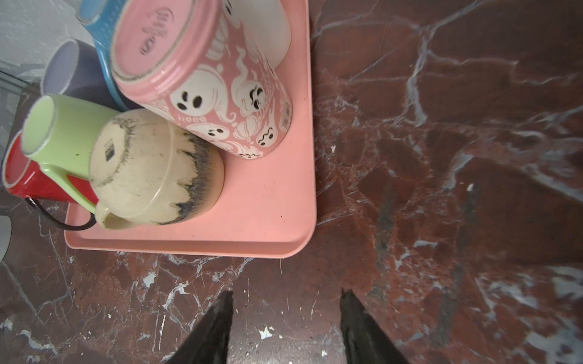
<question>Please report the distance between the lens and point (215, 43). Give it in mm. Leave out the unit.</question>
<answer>110</answer>
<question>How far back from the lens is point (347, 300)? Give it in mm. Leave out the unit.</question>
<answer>93</answer>
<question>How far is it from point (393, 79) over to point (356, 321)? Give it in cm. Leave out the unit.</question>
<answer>18.2</answer>
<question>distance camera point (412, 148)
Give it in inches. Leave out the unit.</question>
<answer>6.5</answer>
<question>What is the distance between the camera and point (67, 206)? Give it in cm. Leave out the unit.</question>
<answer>34.2</answer>
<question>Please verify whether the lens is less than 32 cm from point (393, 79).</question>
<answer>Yes</answer>
